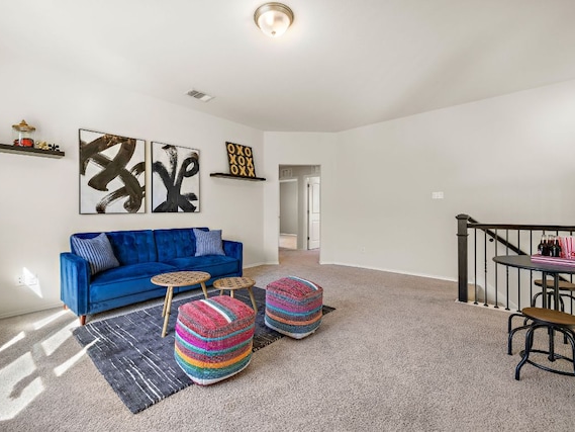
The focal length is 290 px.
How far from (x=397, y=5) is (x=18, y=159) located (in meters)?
3.91

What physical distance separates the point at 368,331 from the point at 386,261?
2.89 meters

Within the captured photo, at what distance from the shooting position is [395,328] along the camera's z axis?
276cm

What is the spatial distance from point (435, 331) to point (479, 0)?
2.74m

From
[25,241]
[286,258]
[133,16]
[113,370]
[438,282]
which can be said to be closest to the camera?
[113,370]

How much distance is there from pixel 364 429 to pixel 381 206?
4.33 metres

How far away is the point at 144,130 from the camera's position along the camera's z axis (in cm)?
399

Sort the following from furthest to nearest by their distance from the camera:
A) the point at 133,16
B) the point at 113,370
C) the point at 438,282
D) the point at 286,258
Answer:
the point at 286,258, the point at 438,282, the point at 133,16, the point at 113,370

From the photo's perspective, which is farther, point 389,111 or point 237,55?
point 389,111

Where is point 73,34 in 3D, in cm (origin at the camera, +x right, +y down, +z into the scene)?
(-199, -167, 259)

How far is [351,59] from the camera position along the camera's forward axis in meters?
3.11

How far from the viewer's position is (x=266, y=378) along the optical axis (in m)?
1.89

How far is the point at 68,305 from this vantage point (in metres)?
2.89

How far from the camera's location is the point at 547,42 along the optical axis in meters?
2.90

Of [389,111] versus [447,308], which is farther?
[389,111]

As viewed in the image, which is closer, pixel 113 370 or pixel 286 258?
pixel 113 370

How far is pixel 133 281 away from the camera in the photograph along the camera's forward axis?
2987mm

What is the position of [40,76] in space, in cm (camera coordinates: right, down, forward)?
(-274, -155, 309)

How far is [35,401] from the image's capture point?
161 cm

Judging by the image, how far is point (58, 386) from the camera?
68.9 inches

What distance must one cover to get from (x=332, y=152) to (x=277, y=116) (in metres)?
1.54

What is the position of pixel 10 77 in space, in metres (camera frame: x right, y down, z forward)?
(-2.90, -1.45, 2.90)

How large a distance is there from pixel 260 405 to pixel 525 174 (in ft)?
14.9
